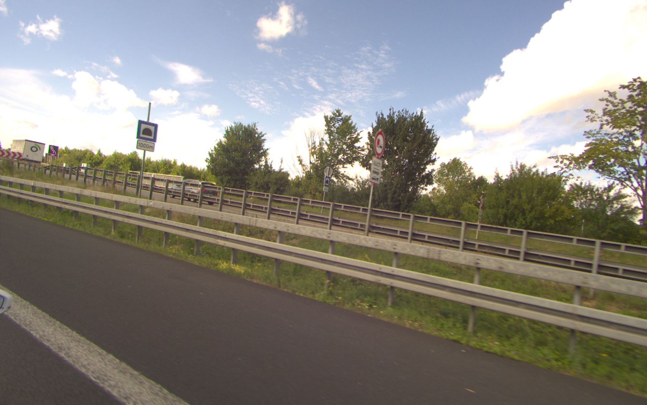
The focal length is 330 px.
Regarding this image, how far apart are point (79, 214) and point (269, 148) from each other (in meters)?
26.8

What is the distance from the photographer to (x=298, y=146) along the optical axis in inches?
1234

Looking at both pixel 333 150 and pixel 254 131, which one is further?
pixel 254 131

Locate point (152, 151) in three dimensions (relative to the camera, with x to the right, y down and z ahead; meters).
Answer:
(-8.09, -2.69, 15.57)

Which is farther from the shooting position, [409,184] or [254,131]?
[254,131]

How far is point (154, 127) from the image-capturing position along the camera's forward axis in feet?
51.0

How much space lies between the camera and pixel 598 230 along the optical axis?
20067 mm

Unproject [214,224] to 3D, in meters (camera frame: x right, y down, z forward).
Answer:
(-4.20, 0.49, 12.65)

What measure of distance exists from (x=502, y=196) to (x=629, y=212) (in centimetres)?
641

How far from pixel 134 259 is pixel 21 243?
2.48 metres

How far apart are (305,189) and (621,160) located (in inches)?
909

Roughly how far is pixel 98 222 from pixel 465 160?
2104 inches

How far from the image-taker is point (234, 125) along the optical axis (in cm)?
3678

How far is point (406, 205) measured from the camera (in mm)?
26859

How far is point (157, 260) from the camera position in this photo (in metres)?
7.21

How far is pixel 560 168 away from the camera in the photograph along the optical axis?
22.7 metres

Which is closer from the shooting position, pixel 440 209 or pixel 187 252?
pixel 187 252

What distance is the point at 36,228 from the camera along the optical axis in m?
9.32

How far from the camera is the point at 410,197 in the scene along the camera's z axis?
87.4ft

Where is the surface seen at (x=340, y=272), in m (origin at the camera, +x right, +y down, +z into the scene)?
(0.28, 1.07, 6.07)

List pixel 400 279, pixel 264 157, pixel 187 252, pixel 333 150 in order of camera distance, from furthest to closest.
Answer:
1. pixel 264 157
2. pixel 333 150
3. pixel 187 252
4. pixel 400 279

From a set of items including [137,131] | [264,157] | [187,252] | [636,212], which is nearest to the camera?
[187,252]

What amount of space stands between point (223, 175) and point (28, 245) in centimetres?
3178
